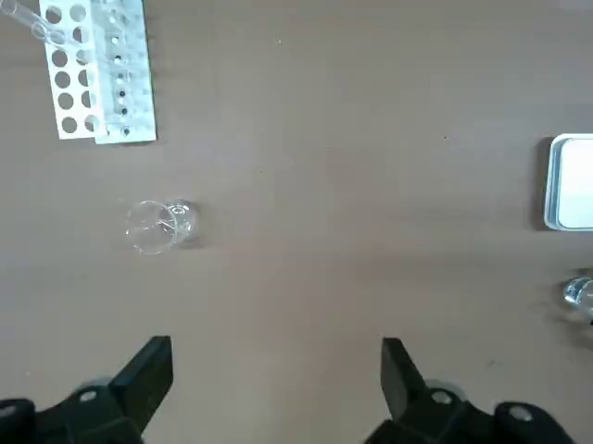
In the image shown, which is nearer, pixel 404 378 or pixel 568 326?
pixel 404 378

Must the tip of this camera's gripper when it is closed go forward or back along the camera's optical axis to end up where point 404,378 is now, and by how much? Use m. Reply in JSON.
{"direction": "back", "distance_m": 0.049}

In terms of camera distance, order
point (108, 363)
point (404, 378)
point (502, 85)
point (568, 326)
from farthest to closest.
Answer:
1. point (108, 363)
2. point (568, 326)
3. point (502, 85)
4. point (404, 378)

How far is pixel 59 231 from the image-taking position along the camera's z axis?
0.63 meters

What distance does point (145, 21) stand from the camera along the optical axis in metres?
0.57

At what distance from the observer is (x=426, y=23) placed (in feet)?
1.81

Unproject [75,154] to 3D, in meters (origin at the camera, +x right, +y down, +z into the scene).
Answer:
(-0.380, -0.125, 0.609)

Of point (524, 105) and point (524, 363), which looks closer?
point (524, 105)

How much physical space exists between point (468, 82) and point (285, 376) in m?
0.58

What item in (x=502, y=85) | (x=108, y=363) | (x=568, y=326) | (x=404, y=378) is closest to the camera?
(x=404, y=378)

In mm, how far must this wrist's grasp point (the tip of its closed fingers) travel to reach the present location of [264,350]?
513

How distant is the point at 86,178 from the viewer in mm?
614

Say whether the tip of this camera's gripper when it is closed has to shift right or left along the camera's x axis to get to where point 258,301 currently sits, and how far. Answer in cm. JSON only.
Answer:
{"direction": "left", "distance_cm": 6.1}

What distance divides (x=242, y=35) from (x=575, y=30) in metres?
0.51

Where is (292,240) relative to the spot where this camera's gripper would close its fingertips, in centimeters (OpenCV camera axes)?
(-0.2, -2.7, 45.3)

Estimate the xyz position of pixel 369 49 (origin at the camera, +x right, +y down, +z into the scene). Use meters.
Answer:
(0.112, -0.280, 0.562)

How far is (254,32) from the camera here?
56.8 cm

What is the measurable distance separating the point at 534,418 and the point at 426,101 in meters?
0.56

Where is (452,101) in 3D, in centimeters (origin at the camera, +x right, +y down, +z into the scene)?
(24.5, -20.0, 56.6)

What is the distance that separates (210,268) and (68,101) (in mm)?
327

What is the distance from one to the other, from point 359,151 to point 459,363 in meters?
0.41

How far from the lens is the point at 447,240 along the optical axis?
1.954ft

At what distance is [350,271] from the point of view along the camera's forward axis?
611 mm

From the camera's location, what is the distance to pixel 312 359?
63.5 cm

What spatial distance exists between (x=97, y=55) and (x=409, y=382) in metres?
0.58

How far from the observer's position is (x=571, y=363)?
612mm
